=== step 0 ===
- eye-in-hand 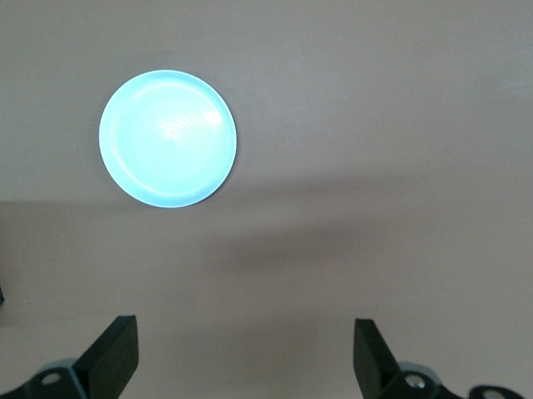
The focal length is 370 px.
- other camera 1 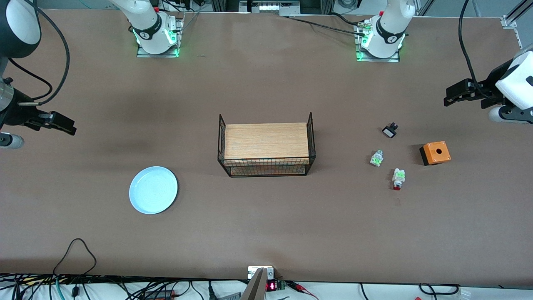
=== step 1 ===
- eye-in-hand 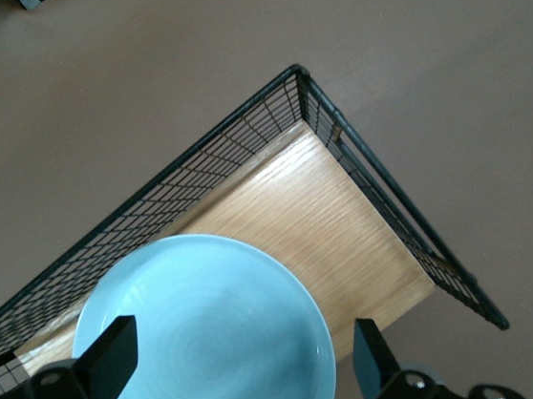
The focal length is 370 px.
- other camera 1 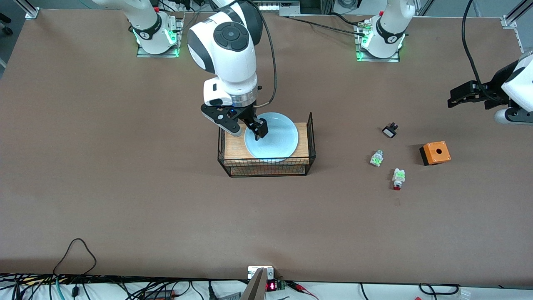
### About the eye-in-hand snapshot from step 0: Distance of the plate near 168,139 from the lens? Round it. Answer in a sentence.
Seen from the camera, the plate near 168,139 lies at a depth of 51 centimetres.

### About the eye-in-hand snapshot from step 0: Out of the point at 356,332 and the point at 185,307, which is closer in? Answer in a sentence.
Between the point at 185,307 and the point at 356,332, the nearer to the camera turns out to be the point at 356,332.

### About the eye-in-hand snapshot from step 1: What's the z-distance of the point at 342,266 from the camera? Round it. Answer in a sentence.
The distance between the camera and the point at 342,266 comes out to 26 centimetres.

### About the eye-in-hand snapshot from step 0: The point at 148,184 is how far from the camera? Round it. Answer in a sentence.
The point at 148,184 sits 52 centimetres from the camera.

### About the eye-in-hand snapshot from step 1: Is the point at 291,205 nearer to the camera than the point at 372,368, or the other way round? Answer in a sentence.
Comparing the point at 372,368 and the point at 291,205, the smaller distance from the camera belongs to the point at 372,368.

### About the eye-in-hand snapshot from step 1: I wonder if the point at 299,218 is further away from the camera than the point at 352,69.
no

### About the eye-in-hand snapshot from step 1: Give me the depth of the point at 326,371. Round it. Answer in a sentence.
The distance from the camera to the point at 326,371 is 23 centimetres.

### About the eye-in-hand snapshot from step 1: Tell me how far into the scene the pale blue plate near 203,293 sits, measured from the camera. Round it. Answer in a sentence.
In camera coordinates, the pale blue plate near 203,293 has a depth of 25 centimetres.

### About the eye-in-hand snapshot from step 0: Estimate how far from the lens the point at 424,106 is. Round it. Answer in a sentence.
The distance from the camera to the point at 424,106 is 52 centimetres.

